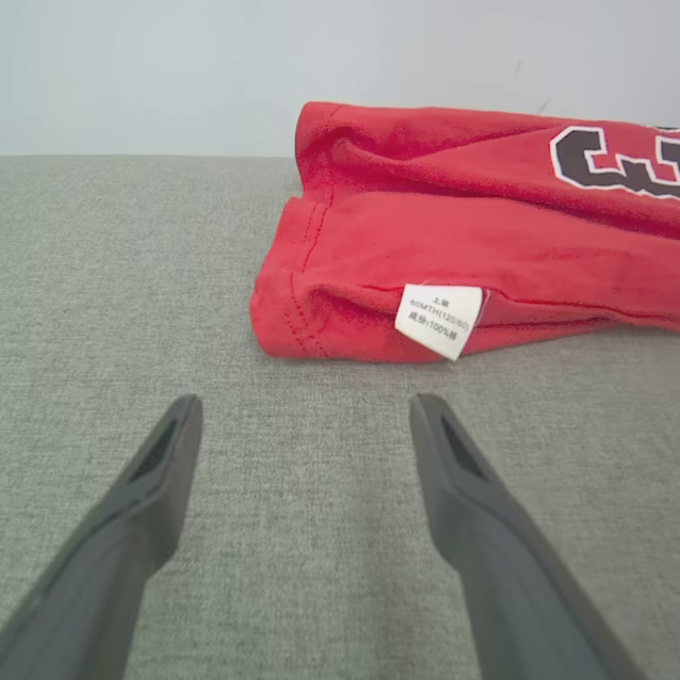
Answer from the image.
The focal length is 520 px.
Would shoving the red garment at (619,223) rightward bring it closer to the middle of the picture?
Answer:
no
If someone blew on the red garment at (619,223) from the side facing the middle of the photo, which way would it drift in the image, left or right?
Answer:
right
